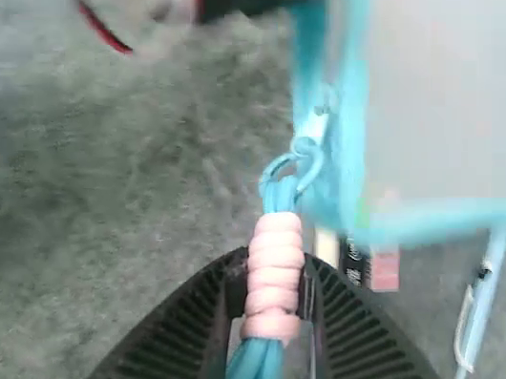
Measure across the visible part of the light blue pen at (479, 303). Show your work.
True span ≈ 1.9 cm
Edge pixels: (464, 300), (491, 307)
Span in the image = √((491 − 464)² + (307 − 300)²) = 28 px
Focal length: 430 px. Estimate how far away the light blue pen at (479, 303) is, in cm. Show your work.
Depth = focal length × true span / span in the image = 430 × 1.9 / 28 = 29.2 cm
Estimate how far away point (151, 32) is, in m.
0.242
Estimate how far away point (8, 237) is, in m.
0.217
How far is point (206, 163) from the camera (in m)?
0.241
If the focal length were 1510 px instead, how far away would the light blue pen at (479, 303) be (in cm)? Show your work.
Depth = focal length × true span / span in the image = 1510 × 1.9 / 28 = 102.5 cm
